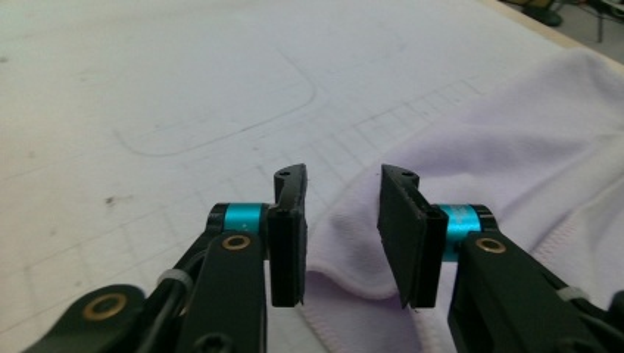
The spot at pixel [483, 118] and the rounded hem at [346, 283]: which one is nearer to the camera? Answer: the rounded hem at [346, 283]
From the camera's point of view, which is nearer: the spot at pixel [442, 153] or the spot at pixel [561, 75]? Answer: the spot at pixel [442, 153]
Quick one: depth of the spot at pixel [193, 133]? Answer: 20.5 centimetres
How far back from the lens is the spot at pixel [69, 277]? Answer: 14.0 centimetres
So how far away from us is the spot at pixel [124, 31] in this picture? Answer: 26.5 centimetres
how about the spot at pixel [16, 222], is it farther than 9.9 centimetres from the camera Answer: yes
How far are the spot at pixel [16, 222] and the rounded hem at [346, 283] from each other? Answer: 15.9 centimetres
